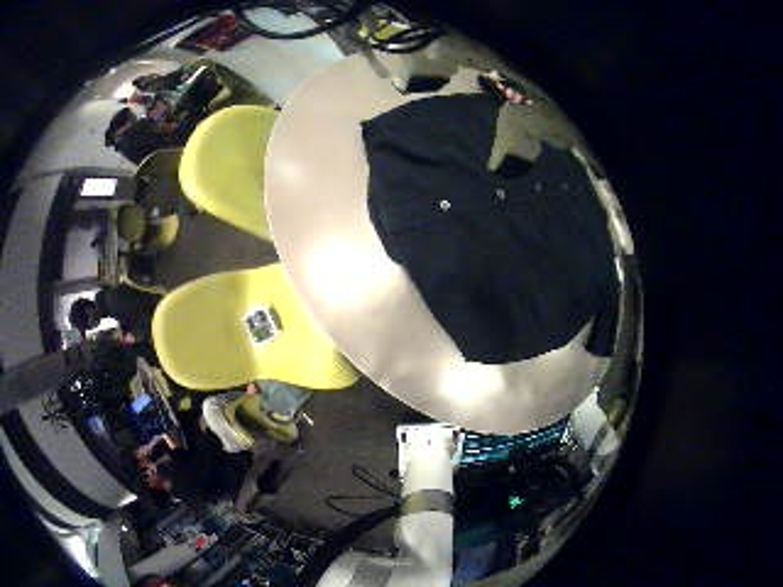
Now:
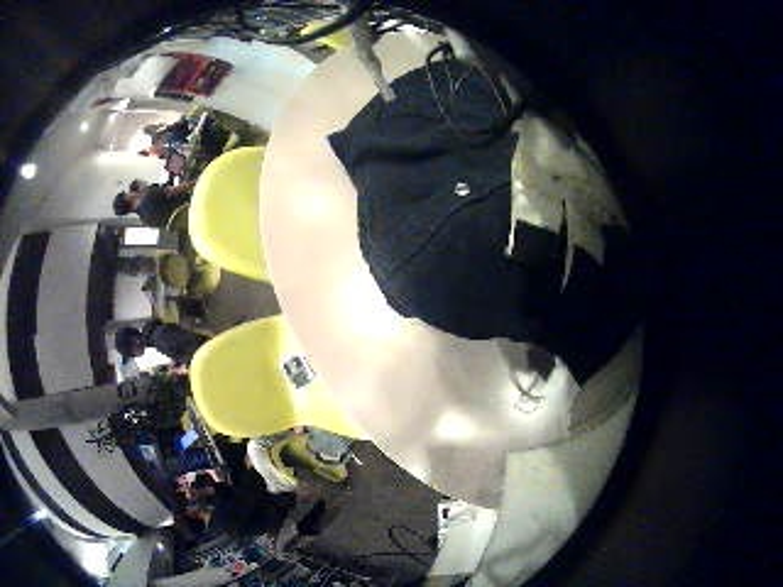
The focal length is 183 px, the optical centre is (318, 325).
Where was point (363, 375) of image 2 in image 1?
[346, 302]
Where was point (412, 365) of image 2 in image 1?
[383, 294]
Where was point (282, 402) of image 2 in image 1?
[244, 355]
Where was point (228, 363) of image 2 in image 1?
[193, 313]
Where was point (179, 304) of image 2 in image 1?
[129, 260]
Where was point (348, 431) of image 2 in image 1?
[311, 381]
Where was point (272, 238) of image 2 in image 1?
[275, 189]
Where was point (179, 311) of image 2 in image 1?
[129, 268]
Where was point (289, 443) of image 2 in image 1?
[243, 404]
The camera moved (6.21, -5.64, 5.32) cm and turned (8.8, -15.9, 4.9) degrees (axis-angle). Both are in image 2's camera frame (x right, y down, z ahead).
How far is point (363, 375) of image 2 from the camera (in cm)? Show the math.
Same point in image 1: (346, 302)
Lens distortion: small
With the camera's turn undone = (346, 302) rotated by (-8.8, 15.9, -4.9) degrees = (400, 325)
Disparity in y = 325 − 375 = -50 px
Pixels from centre = 325 − 325 = 0 px
Depth = (focal length × move down − pixels from centre × move ahead) / disparity = (183 × (-5.64) − 0 × 5.32) / (-50) = (-1032.12 − 0) / (-50) = -1032.12 / (-50) = 20.6 cm
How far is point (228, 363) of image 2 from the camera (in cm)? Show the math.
Same point in image 1: (193, 313)
Lens distortion: too large to triangulate
Estimated depth ≈ 65.5 cm
